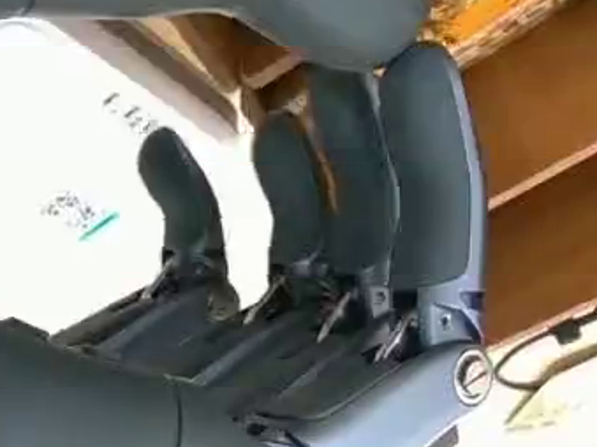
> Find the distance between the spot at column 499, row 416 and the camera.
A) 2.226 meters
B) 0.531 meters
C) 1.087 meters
B) 0.531 meters
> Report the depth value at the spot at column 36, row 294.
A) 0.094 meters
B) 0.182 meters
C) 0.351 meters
C) 0.351 meters
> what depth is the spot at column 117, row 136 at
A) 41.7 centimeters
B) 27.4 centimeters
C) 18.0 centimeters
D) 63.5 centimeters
B) 27.4 centimeters
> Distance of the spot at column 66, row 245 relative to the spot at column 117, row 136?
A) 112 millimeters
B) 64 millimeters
B) 64 millimeters
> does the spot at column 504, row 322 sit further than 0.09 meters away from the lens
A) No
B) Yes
B) Yes
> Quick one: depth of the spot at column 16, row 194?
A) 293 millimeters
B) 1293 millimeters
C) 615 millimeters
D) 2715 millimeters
A) 293 millimeters
